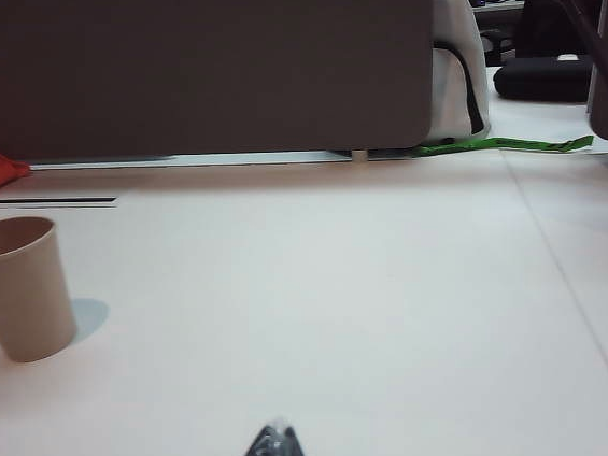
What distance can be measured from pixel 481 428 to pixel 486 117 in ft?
1.84

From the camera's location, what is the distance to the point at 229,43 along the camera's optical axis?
2.155 feet

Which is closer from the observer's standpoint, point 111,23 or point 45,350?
point 45,350

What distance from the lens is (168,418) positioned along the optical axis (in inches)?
12.22

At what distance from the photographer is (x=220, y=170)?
737mm

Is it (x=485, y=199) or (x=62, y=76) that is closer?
(x=485, y=199)

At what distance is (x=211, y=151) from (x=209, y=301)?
0.36 m

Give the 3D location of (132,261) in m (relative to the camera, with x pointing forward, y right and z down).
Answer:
(0.506, -0.174, 0.035)

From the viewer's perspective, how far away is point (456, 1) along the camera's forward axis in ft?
2.20

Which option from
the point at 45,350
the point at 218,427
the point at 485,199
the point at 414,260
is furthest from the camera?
the point at 485,199

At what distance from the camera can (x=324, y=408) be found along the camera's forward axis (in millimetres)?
304

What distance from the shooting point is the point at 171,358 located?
1.189 ft

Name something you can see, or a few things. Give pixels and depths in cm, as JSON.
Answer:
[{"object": "paper cup", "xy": [19, 287], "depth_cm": 34.9}, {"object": "green strip", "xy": [500, 144], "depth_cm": 70.1}]

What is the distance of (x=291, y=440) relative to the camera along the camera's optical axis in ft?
0.94

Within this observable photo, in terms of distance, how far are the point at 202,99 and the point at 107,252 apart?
0.901ft

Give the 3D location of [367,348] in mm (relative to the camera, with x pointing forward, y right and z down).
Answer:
(348, 46, 87)

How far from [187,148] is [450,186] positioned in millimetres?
389

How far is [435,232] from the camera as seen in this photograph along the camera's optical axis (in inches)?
19.43
